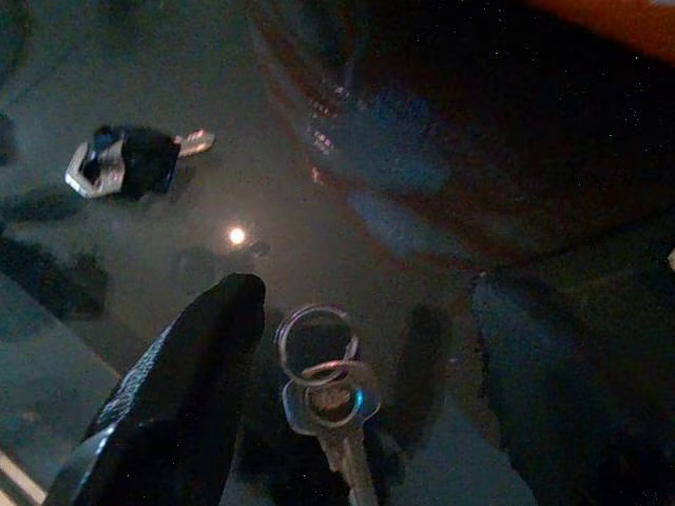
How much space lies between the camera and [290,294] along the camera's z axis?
0.464 ft

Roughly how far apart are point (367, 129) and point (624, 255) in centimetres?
10.4

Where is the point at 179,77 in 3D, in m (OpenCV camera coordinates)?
(-0.060, -0.065, 0.161)

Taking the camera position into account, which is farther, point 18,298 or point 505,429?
point 18,298

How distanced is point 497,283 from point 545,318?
0.016m

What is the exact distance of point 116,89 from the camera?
160 mm

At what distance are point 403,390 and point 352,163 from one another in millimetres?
81

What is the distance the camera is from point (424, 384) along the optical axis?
0.445 feet

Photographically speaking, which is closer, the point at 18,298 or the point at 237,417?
the point at 237,417

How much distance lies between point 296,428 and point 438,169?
101mm

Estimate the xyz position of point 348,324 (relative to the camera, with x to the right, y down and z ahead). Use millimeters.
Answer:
(3, 25, 140)

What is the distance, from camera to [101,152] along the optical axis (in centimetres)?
13.0

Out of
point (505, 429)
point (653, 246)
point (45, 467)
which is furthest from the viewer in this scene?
point (653, 246)

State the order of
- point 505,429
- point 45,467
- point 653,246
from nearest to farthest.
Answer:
point 505,429 → point 45,467 → point 653,246

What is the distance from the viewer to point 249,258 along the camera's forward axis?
0.145 meters

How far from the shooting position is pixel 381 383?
135 millimetres

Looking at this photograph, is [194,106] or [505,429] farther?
[194,106]

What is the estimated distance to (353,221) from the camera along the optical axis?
0.151m

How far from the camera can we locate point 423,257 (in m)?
0.148

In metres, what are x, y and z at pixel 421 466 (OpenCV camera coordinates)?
(0.025, 0.066, 0.129)

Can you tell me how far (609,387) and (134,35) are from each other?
0.190 metres

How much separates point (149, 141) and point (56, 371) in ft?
0.256

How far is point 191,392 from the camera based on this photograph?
0.064 m
